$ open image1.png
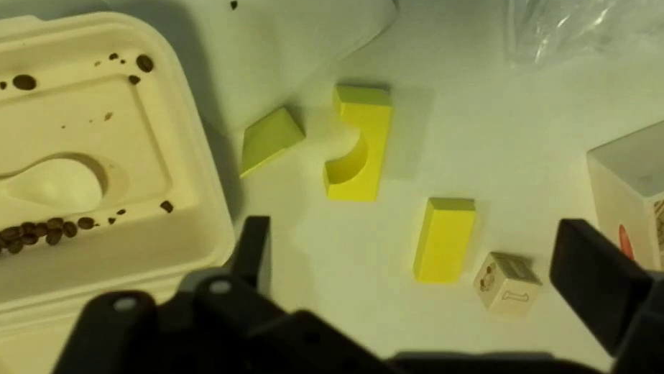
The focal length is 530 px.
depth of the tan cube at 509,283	36.0 cm.
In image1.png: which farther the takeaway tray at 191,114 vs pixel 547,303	Pixel 547,303.
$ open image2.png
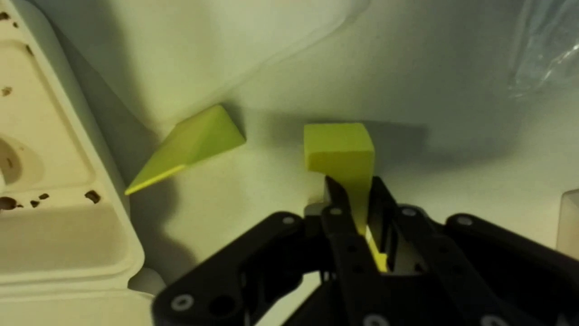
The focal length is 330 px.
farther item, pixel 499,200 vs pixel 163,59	Pixel 499,200.
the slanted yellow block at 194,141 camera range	13.5 cm.
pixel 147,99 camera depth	16.4 cm.
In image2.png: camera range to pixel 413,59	15.4 cm.
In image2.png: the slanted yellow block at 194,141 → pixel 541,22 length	15.4 cm.
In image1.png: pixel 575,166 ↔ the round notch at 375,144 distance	14.7 cm.
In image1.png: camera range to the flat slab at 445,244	35.5 cm.
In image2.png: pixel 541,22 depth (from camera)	14.1 cm.
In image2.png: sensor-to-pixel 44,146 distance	17.6 cm.
